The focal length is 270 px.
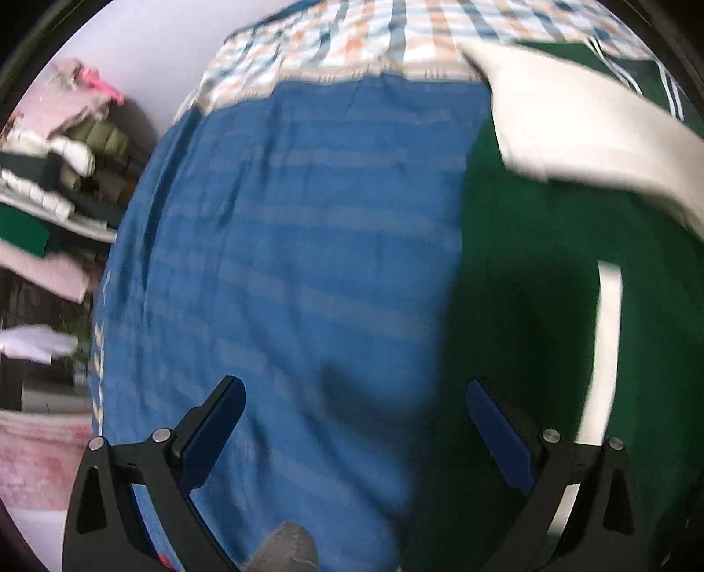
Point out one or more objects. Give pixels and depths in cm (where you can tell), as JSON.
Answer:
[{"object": "white sleeve", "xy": [585, 123]}, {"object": "blue striped bedcover", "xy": [282, 247], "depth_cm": 21.7}, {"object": "green jacket", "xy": [528, 273]}]

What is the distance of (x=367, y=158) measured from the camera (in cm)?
21.4

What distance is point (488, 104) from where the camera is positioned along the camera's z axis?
0.20 meters

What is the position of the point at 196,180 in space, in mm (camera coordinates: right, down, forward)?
(-222, -168, 292)

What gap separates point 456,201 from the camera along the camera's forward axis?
0.18 m

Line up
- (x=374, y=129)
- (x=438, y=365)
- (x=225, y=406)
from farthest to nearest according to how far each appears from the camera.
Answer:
(x=374, y=129), (x=438, y=365), (x=225, y=406)

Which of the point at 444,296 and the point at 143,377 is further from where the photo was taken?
the point at 143,377

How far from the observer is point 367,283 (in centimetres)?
18.7

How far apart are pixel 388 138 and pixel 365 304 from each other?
0.518 feet

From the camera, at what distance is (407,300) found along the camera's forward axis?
17.5cm

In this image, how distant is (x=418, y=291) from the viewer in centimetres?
17.5

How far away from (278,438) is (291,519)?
71 millimetres

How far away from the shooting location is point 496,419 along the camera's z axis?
0.08m

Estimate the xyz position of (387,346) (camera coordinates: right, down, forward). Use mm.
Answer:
(20, 29, 171)

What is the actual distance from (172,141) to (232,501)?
1.788 feet

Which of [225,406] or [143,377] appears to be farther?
[143,377]

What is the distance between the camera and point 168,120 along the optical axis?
918 mm

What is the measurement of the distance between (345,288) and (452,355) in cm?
8.7
